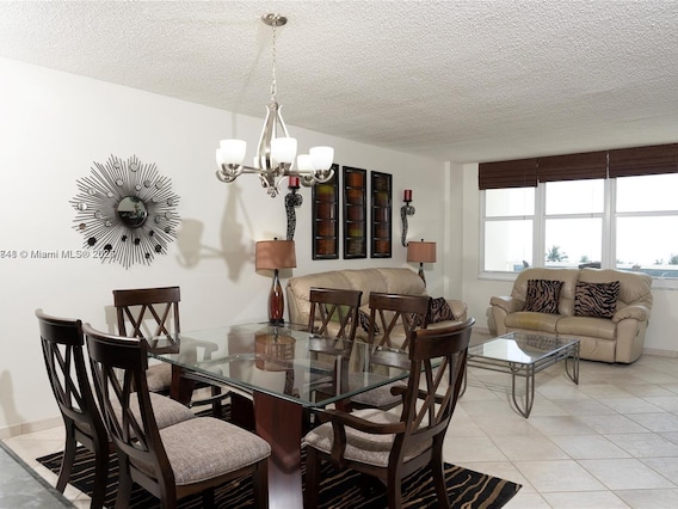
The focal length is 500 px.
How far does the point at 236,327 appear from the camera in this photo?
347cm

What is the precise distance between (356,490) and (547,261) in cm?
492

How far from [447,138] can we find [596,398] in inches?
114

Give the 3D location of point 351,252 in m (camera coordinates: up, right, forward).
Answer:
(0.02, 0.14, 5.57)

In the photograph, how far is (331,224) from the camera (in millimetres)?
5298

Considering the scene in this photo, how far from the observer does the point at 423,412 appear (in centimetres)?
192

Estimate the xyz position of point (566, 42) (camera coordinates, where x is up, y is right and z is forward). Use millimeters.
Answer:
(1184, 1272, 2765)

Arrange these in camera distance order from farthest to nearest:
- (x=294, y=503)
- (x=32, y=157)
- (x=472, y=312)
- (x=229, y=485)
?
1. (x=472, y=312)
2. (x=32, y=157)
3. (x=229, y=485)
4. (x=294, y=503)

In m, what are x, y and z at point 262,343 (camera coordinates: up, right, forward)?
(-0.52, -0.45, 2.91)

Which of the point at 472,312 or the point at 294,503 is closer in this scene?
the point at 294,503

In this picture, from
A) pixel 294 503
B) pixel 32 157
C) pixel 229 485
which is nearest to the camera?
pixel 294 503

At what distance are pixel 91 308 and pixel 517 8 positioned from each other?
3.24 meters

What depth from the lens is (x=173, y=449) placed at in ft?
6.29

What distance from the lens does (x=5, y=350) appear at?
3171 mm

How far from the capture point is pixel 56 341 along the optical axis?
2015 millimetres

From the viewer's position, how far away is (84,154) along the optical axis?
345 cm

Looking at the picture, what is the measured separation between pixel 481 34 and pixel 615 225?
4.27 metres

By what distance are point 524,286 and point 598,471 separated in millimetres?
3564

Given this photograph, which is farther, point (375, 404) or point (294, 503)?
point (375, 404)

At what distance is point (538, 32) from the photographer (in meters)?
2.65

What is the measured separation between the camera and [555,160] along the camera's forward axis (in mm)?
6309

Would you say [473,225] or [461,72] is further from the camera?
[473,225]

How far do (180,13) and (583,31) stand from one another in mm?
2084
